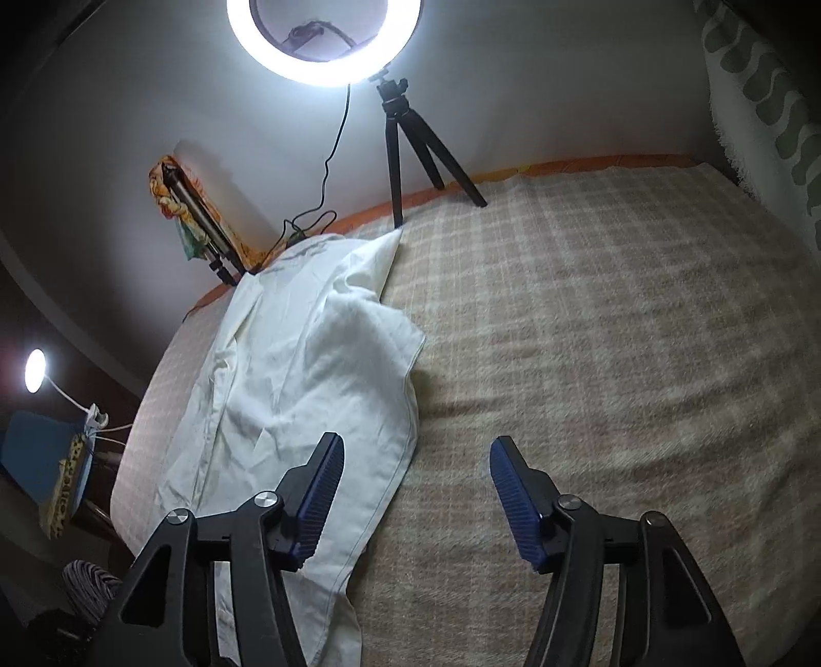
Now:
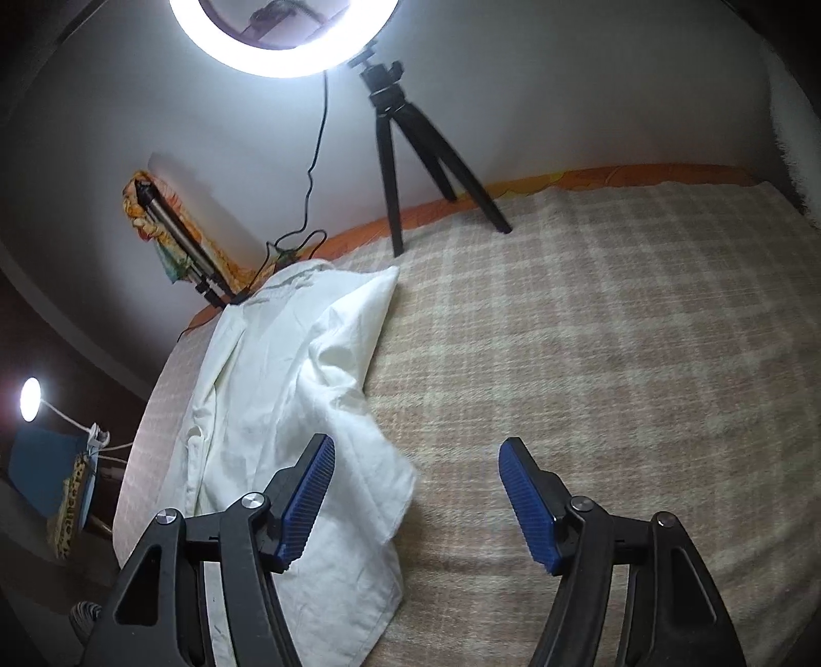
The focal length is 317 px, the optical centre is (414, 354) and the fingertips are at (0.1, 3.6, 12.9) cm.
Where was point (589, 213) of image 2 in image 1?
[546, 190]
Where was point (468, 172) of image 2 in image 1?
[455, 163]
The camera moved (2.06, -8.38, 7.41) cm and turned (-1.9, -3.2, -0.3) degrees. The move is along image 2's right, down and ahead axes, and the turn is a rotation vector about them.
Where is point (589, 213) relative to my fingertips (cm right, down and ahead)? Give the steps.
Match in image 1: (546, 190)
Lens distortion: too large to triangulate
Estimated depth ≈ 24.7 cm
Right of the camera ≈ 16.7 cm
Down from the camera ≈ -13.5 cm
Offset = (right, down, depth) - fingertips = (16.7, -13.5, 24.7) - (0.1, 3.6, 12.9) = (16.6, -17.1, 11.8) cm
Between the fingers? no
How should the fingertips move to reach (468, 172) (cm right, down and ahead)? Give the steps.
Match in image 1: (455, 163)
Lens distortion: too large to triangulate
Estimated depth ≈ 25.4 cm
Right of the camera ≈ 5.0 cm
Down from the camera ≈ -16.8 cm
Offset = (right, down, depth) - fingertips = (5.0, -16.8, 25.4) - (0.1, 3.6, 12.9) = (4.9, -20.4, 12.5) cm
Between the fingers? no
